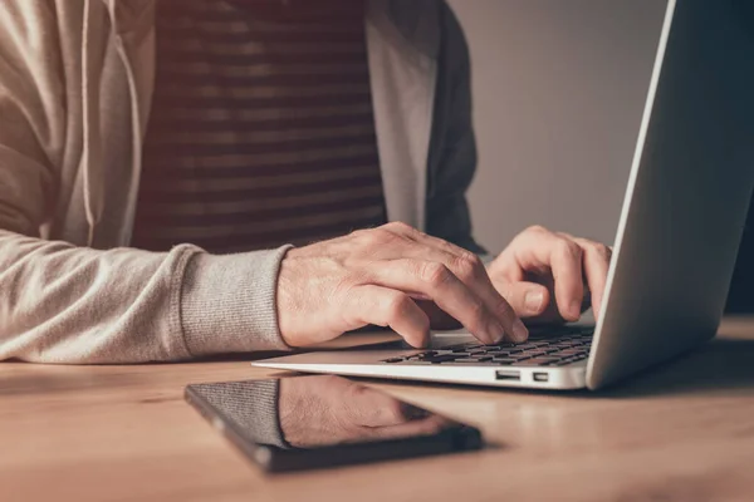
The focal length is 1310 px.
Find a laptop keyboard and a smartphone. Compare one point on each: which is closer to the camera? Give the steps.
Laptop keyboard: at (513, 354), depth ≈ 71.1 cm
Smartphone: at (323, 423), depth ≈ 57.2 cm
Depths: 57.2 < 71.1
Closer: smartphone
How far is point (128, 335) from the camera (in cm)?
82.2
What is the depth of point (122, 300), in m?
0.839
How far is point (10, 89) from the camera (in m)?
1.058
